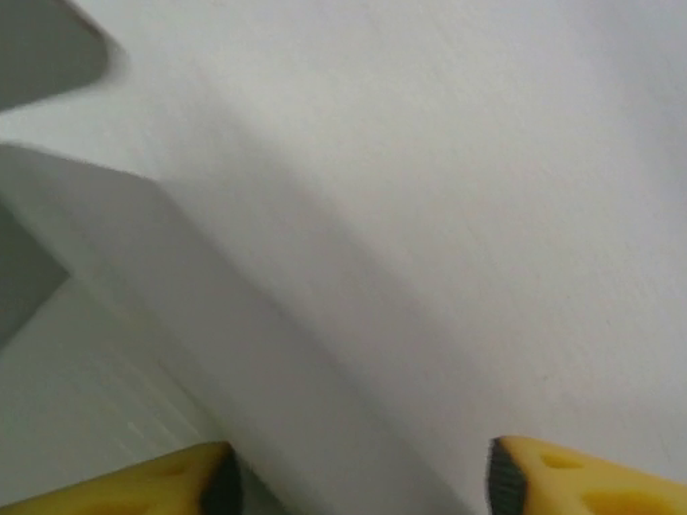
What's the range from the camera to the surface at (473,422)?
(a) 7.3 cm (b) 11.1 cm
b
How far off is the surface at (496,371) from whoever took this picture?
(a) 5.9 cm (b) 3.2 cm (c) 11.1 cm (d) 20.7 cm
c
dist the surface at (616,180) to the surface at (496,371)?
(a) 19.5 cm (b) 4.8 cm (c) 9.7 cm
b
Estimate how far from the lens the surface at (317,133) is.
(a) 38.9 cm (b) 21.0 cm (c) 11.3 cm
c
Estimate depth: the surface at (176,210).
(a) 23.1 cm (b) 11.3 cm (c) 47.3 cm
b
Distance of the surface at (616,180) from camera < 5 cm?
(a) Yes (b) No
b
